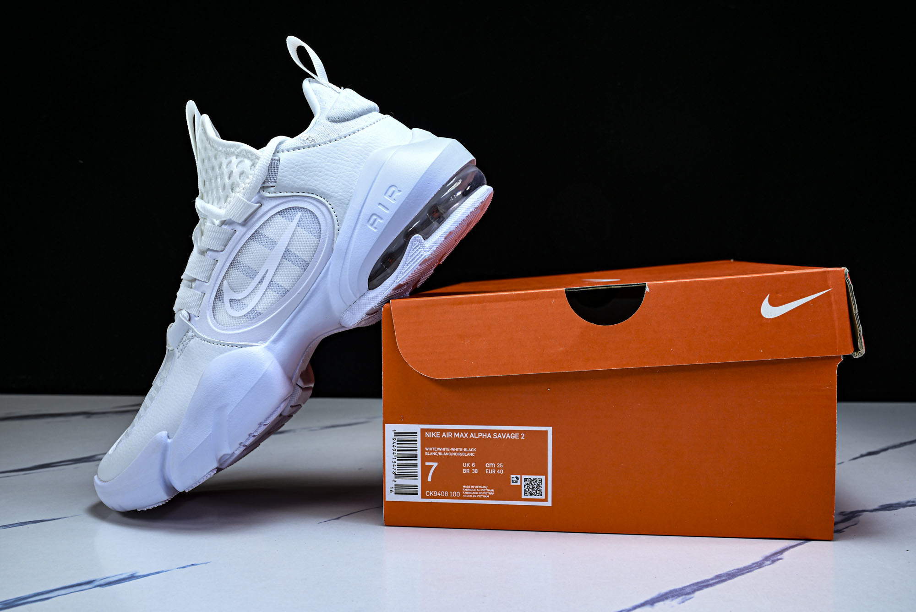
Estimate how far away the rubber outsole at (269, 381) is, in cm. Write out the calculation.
Opposite edges: (167, 501), (474, 193)
True span ≈ 24.6 cm
Span in pixels = √((474 − 167)² + (501 − 193)²) = 435 px
Focal length ≈ 940 px
Depth = focal length × true span ÷ span in pixels = 940 × 24.6 ÷ 435 = 53.2 cm
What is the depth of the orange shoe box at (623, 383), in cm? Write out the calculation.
Opposite edges: (382, 336), (863, 349)
True span ≈ 32.5 cm
Span in pixels = √((863 − 382)² + (349 − 336)²) = 481 px
Depth = focal length × true span ÷ span in pixels = 940 × 32.5 ÷ 481 = 63.5 cm
